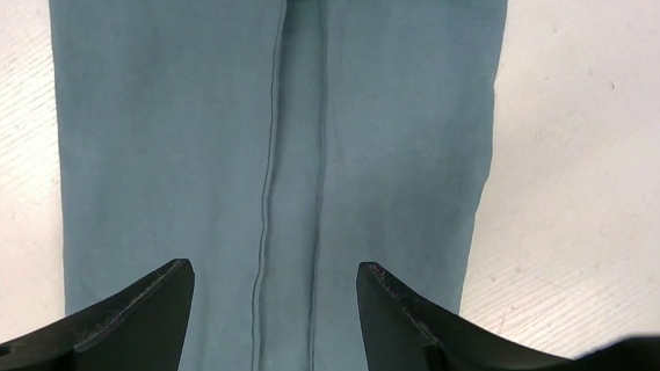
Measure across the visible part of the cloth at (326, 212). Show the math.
Actual span ≈ 24.9 cm
Endpoints: (63, 212), (474, 212)
Apparent span = 474 - 63 = 411 px
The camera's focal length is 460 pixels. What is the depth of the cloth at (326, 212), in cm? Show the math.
Distance = focal length · actual span / apparent span = 460 · 24.9 / 411 = 27.9 cm
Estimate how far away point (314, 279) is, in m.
0.29
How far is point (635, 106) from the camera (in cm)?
27.8
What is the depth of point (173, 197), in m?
0.27
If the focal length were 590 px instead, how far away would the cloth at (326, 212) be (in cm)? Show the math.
Distance = focal length · actual span / apparent span = 590 · 24.9 / 411 = 35.7 cm
